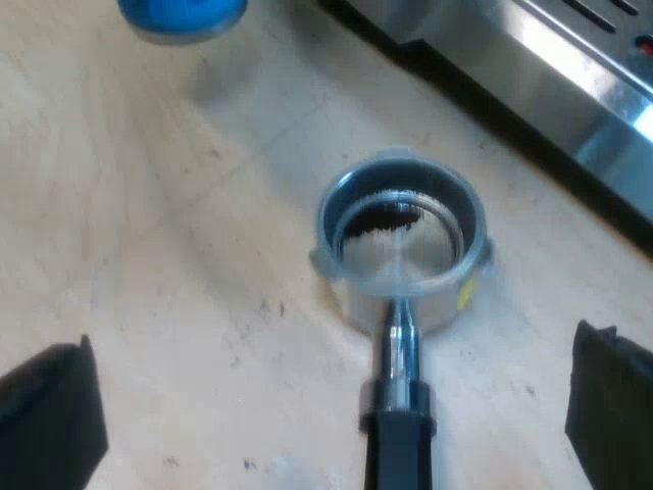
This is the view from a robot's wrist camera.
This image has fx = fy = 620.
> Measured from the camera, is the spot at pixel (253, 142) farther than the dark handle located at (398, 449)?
Yes.
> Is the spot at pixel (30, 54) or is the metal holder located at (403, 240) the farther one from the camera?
The spot at pixel (30, 54).
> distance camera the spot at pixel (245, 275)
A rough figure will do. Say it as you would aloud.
Twenty-five centimetres.
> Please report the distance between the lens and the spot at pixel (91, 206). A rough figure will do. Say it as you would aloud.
Twenty-six centimetres.
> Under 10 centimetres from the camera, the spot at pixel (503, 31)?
No.
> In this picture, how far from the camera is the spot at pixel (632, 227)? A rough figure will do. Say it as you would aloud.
Twenty-six centimetres.
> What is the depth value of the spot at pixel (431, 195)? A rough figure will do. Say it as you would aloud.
Twenty-four centimetres.
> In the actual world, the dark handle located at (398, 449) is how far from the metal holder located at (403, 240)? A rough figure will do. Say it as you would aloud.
Eight centimetres.
